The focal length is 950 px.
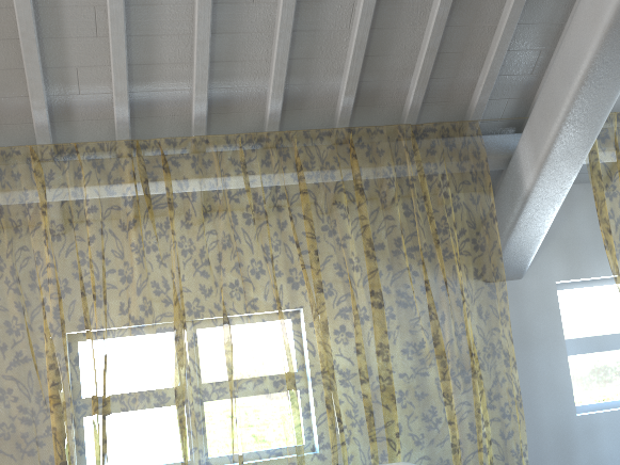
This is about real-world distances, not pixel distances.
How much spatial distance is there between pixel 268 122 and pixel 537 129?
1.57 m

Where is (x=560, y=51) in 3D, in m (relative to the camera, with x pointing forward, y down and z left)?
(5.09, -0.99, -1.37)

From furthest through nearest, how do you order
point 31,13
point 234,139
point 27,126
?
point 234,139, point 27,126, point 31,13

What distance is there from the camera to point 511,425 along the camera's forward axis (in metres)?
10.8

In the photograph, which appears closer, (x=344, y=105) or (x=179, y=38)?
(x=179, y=38)

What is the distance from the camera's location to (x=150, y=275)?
36.8 feet

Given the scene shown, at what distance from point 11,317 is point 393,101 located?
693 centimetres

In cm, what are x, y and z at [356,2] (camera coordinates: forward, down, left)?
(497, -122, -25)

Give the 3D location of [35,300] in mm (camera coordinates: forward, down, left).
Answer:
(11268, 791, 3206)

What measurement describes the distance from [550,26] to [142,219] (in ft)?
23.1

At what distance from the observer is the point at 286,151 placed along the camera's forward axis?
11.2 metres

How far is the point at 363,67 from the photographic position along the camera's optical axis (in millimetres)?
5379

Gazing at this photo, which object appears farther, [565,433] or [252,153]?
[252,153]

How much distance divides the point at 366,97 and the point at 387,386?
980cm

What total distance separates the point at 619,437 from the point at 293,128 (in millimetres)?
3121

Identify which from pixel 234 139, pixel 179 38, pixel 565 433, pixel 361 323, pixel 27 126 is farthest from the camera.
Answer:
pixel 234 139

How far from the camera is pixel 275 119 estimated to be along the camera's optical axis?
5505 millimetres

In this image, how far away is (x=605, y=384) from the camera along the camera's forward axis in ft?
21.9

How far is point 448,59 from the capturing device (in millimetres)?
5447

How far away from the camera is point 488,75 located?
553cm

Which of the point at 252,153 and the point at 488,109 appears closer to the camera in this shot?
the point at 488,109

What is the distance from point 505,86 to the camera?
5.74 m

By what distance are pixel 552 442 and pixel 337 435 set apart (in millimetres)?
4373
